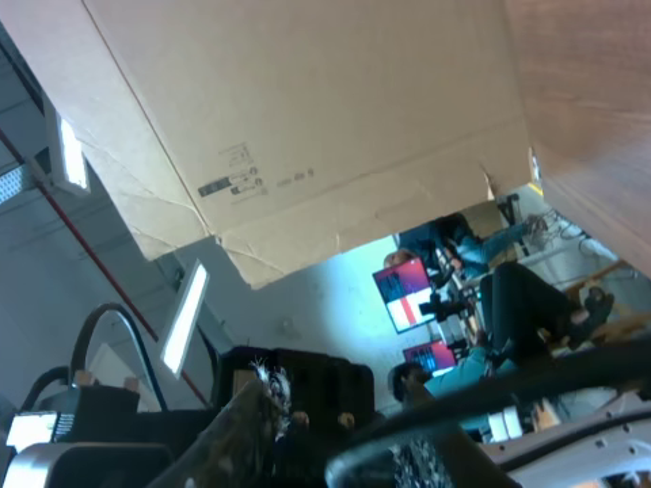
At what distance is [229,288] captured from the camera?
4093 mm

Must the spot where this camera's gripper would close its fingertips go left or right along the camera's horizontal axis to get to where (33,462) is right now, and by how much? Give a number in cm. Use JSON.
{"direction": "left", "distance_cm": 8.5}

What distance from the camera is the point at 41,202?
127.19 inches

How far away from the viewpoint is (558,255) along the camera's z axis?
2.953m

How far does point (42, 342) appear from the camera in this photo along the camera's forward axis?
300.4 centimetres

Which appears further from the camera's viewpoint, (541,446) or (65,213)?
(65,213)

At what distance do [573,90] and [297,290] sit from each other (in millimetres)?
3612

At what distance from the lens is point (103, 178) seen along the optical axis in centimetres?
85.9

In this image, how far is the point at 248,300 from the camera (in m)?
4.162

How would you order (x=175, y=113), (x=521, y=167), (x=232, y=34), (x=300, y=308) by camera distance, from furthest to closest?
(x=300, y=308) → (x=521, y=167) → (x=175, y=113) → (x=232, y=34)

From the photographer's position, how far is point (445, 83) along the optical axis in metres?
0.812

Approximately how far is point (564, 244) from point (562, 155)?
2449 millimetres

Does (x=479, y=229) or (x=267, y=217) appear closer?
(x=267, y=217)

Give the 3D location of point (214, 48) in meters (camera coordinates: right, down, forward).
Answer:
(-0.191, -0.339, 0.766)

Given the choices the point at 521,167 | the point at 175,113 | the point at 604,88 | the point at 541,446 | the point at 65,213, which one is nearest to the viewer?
the point at 541,446

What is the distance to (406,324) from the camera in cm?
342.5

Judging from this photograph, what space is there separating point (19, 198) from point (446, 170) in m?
3.230

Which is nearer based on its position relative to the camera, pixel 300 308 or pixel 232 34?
pixel 232 34

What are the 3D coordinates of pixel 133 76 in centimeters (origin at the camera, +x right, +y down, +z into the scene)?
(-33.5, -29.3, 78.0)

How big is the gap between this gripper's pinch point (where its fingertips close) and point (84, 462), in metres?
0.086

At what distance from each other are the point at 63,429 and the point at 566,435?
1.388 feet

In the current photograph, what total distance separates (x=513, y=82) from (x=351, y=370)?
2.595 feet

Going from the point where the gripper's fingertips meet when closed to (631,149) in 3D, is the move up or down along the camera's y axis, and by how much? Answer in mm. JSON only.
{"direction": "up", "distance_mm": 158}

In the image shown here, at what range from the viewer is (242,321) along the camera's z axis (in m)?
4.262

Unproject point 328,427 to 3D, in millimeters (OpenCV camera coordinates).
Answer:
(2, 76, 182)

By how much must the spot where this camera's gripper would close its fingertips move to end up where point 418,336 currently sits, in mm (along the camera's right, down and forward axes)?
(887, 855, 4097)

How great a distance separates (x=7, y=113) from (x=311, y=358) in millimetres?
3503
